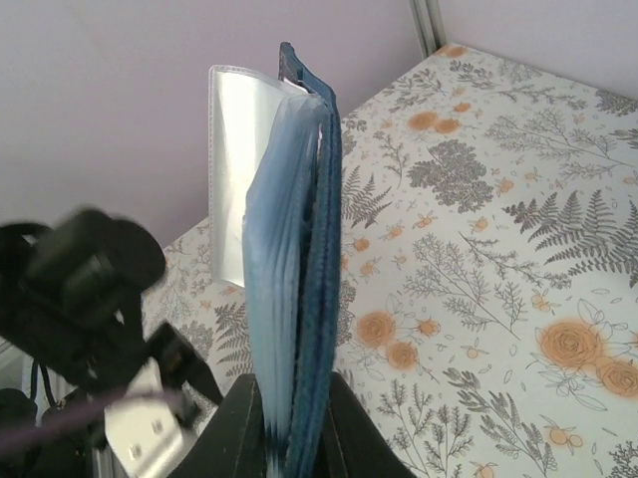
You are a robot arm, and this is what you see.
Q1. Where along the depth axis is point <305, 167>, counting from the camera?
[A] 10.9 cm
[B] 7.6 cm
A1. B

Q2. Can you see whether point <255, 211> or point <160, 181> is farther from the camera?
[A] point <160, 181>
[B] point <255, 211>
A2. A

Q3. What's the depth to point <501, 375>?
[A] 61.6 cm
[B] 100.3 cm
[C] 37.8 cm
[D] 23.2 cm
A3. C

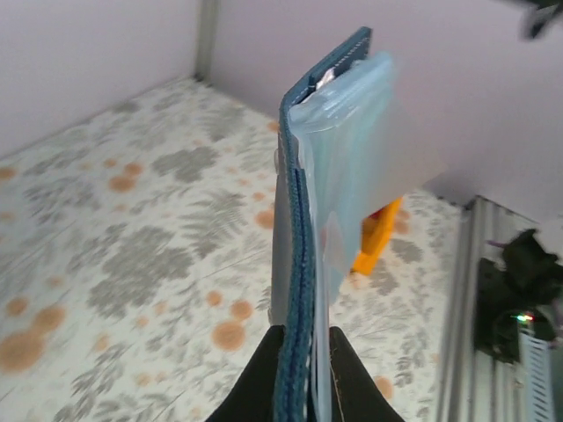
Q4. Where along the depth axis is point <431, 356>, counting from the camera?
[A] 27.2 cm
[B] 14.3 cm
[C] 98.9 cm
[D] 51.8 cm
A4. D

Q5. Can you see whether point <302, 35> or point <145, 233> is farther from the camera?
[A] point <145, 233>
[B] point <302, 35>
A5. B

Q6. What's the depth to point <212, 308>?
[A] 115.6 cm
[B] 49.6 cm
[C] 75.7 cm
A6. B

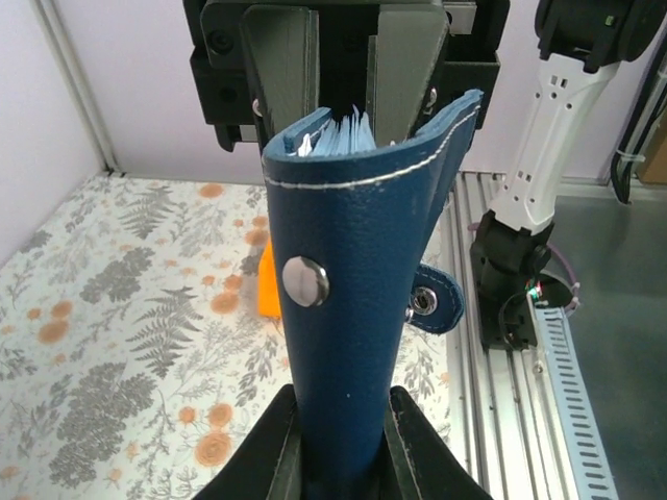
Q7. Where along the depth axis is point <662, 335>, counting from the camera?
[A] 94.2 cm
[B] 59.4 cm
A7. B

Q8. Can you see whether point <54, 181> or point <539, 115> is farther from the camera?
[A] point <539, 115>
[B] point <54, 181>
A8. B

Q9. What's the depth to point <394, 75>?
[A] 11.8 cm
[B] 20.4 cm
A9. A

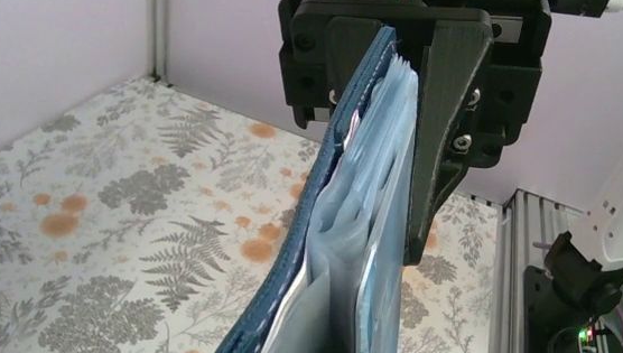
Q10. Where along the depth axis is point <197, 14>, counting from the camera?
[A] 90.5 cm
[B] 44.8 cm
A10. A

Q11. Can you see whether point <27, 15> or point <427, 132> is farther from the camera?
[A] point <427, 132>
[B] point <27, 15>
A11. B

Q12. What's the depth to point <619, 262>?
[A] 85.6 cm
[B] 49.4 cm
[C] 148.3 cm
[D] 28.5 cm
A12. B

